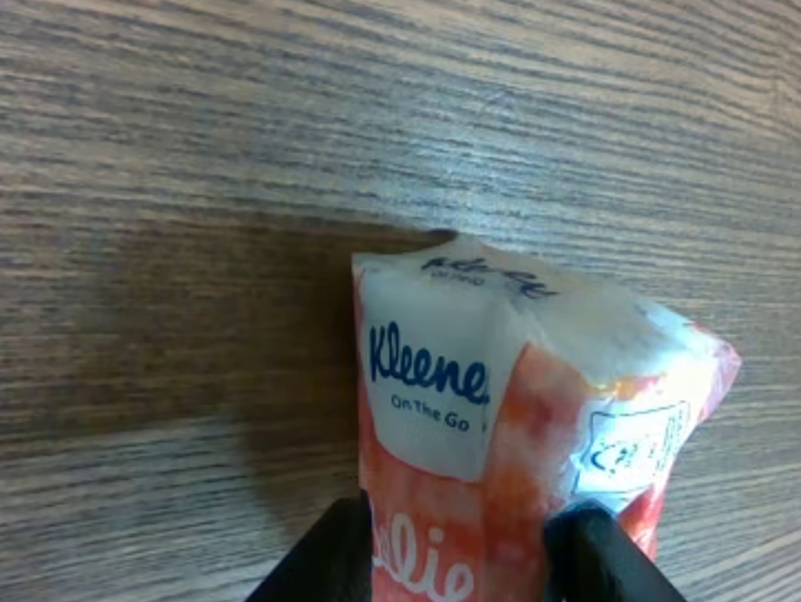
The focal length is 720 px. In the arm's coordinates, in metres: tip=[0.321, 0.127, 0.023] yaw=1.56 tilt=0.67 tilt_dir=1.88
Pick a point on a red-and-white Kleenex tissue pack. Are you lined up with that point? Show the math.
Red-and-white Kleenex tissue pack: at (545, 381)
Where the gripper would land, going straight down: (464, 533)
Offset right in the image: about 0.002 m
Offset up in the image: about 0.025 m
Image right, in the arm's axes = (cos(yaw), sin(yaw)) = (cos(1.56), sin(1.56)) = (0.011, 1.000)
Image up, in the arm's axes = (-sin(yaw), cos(yaw)) = (-1.000, 0.011)
Move = offset right * image right + offset up * image up = 0.002 * (0.011, 1.000) + 0.025 * (-1.000, 0.011) = (-0.025, 0.002) m
New position = tip + move = (0.321, 0.127) + (-0.025, 0.002) = (0.296, 0.129) m
Distance to move = sqrt((-0.025)^2 + 0.002^2) = 0.025 m
Lined up (within 0.02 m)? 0.025 >= 0.02, so no
